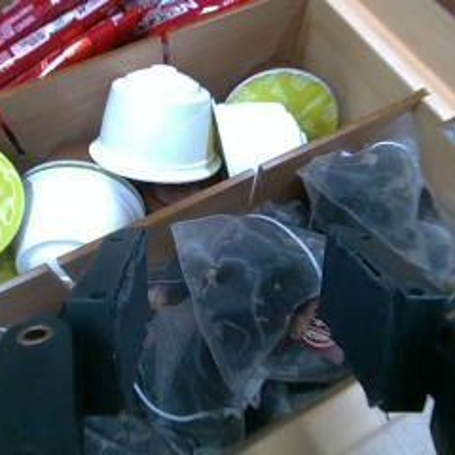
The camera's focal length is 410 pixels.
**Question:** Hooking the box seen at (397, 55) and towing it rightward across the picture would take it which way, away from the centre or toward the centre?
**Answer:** away from the centre

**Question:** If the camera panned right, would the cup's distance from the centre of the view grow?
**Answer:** yes

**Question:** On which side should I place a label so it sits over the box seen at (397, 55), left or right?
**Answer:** right

